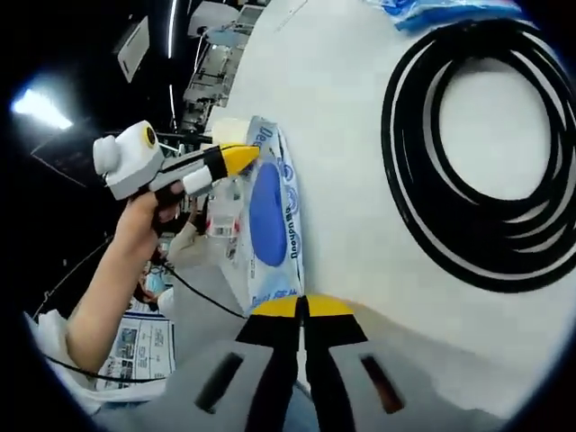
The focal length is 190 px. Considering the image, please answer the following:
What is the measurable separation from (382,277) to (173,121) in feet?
19.522

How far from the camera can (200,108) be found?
165.94 inches

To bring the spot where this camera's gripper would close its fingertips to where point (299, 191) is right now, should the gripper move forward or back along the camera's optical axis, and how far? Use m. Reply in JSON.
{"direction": "forward", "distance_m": 0.037}

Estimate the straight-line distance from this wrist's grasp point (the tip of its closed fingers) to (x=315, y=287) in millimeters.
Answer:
10

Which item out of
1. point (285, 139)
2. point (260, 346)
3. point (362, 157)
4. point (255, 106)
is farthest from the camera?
point (255, 106)

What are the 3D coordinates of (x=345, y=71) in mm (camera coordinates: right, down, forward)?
(37, -110, 117)

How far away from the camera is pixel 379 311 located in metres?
0.088

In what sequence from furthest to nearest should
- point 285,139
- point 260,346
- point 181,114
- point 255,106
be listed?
point 181,114 → point 255,106 → point 285,139 → point 260,346

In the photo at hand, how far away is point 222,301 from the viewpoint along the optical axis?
35.5 cm

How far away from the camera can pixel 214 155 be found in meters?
0.189

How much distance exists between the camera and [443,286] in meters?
0.060

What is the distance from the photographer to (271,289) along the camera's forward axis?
15.8 centimetres

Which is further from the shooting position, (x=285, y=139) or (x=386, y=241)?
(x=285, y=139)

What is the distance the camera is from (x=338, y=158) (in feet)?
0.405

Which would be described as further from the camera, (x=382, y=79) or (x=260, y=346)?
(x=382, y=79)

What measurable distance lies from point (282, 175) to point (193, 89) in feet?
18.337

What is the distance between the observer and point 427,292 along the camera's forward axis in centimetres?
6.6

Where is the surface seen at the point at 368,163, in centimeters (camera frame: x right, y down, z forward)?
(4.1, -2.8, 10.2)

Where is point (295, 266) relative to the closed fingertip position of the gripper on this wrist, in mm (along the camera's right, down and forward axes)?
(-13, -15, 5)

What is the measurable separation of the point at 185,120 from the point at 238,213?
5663mm

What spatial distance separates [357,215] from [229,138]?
23.1 cm

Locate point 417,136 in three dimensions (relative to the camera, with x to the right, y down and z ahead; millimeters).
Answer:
(52, -33, 66)

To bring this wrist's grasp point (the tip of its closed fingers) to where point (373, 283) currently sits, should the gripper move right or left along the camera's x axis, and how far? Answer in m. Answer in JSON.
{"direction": "right", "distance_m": 0.031}

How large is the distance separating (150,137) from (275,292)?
0.207 meters

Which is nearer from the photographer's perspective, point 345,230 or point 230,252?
point 345,230

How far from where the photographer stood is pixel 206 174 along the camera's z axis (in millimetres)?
181

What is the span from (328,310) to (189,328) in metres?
0.378
